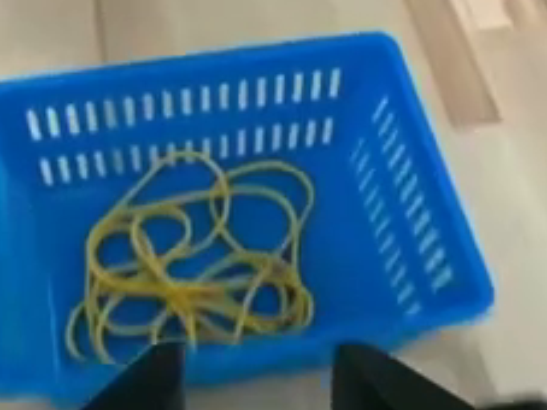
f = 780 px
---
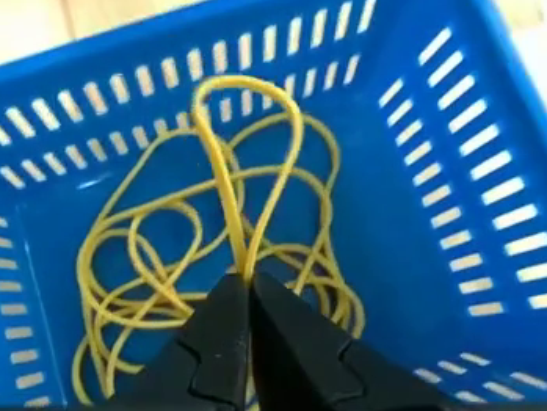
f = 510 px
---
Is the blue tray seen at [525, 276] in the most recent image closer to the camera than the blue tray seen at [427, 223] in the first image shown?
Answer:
Yes.
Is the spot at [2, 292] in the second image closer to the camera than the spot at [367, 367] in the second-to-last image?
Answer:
No.
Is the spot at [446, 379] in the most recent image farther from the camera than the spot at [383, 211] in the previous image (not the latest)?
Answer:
No.
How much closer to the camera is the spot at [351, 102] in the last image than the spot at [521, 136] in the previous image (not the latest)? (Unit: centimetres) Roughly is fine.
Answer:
17
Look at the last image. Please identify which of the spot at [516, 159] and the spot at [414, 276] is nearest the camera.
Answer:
spot at [516, 159]
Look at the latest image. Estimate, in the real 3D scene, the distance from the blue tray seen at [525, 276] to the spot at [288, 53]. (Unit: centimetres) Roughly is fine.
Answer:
8
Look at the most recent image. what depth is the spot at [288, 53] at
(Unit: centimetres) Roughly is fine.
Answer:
15
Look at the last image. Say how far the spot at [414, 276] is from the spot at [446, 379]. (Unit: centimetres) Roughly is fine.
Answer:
3
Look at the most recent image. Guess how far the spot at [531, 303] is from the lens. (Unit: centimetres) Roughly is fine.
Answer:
14
